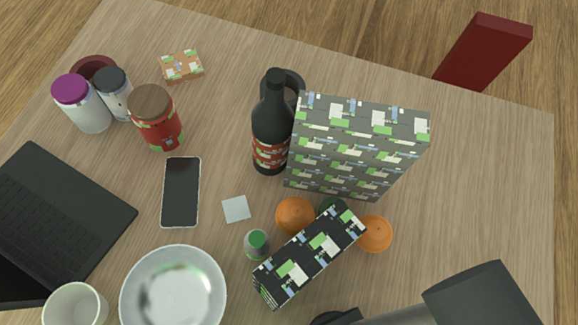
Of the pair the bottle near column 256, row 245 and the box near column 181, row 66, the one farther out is the box.
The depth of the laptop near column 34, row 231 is 0.689 m.
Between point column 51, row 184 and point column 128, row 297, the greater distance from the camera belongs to point column 51, row 184.
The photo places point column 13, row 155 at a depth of 0.748 m.
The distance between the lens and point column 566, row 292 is 1.469 m.
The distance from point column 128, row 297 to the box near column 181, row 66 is 0.516 m.
